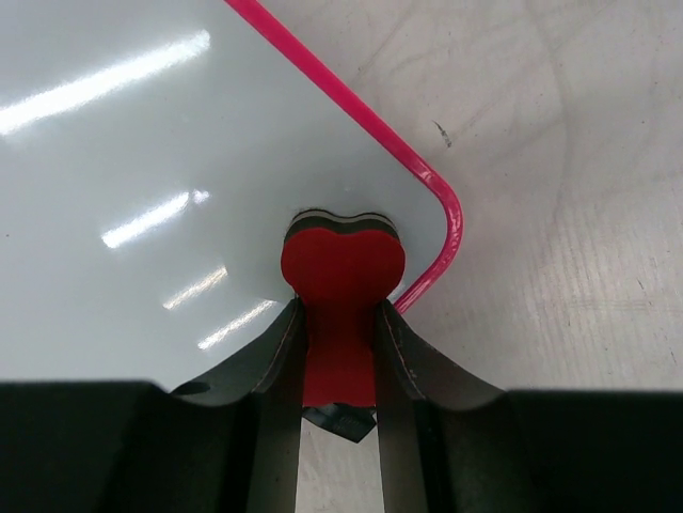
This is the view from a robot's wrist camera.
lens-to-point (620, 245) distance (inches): 6
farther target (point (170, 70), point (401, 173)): point (401, 173)
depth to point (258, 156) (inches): 5
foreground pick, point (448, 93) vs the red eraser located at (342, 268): red eraser located at (342, 268)
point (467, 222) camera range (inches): 7
